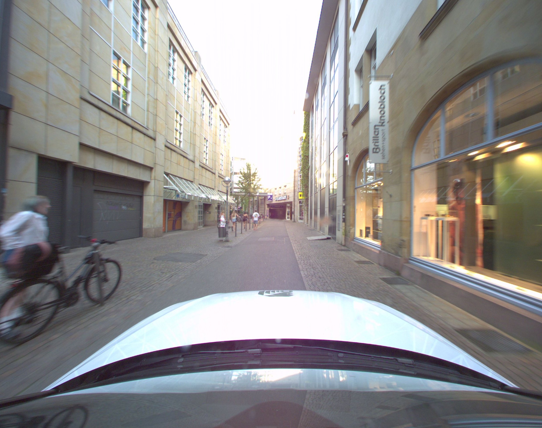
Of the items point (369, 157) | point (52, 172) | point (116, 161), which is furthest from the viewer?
point (116, 161)

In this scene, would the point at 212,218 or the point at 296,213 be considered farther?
the point at 296,213

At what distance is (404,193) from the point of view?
5015 mm

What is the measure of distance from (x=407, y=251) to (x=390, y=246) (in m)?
0.55

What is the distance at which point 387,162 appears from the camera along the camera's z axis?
5.54 metres

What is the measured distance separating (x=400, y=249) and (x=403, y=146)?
2.42 meters

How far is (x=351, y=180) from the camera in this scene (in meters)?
8.97

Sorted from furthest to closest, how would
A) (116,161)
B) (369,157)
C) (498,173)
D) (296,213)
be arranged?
(296,213)
(116,161)
(369,157)
(498,173)

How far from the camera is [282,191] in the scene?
3779cm

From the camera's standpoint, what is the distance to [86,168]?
323 inches

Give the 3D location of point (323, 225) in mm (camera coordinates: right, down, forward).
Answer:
(3613, 745, 14461)

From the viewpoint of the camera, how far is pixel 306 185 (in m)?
23.2

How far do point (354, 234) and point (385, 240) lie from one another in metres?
3.17

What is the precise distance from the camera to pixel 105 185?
9.36 m

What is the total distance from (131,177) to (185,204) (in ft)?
22.2

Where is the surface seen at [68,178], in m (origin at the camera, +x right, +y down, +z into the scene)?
(-6.91, -1.22, 7.28)

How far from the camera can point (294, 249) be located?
858 centimetres

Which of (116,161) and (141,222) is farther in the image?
(141,222)

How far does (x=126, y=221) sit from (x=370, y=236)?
11449 mm

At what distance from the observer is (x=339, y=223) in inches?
396

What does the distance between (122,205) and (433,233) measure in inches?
491

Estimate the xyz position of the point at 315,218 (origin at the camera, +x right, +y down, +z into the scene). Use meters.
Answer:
(3.92, 0.33, 18.53)

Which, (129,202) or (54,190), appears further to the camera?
(129,202)
